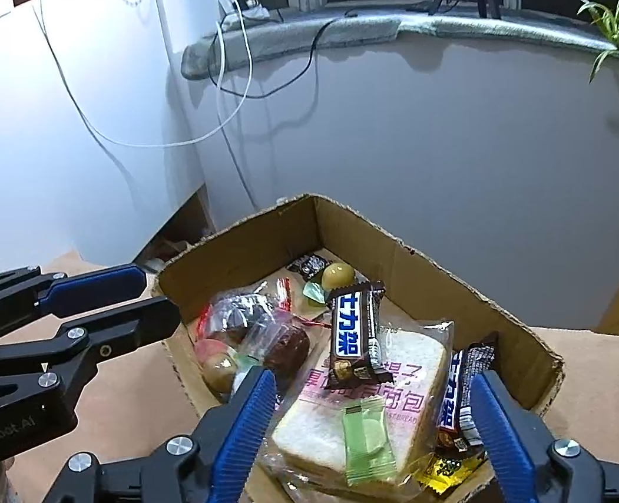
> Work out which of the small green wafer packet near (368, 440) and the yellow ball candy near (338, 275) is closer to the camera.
the small green wafer packet
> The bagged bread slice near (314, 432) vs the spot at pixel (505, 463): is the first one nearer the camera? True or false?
false
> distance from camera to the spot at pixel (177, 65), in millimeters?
around 647 millimeters
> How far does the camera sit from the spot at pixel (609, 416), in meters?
around 0.170 meters
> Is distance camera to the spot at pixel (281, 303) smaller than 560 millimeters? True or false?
true
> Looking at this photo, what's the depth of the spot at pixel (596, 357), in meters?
around 0.208 meters
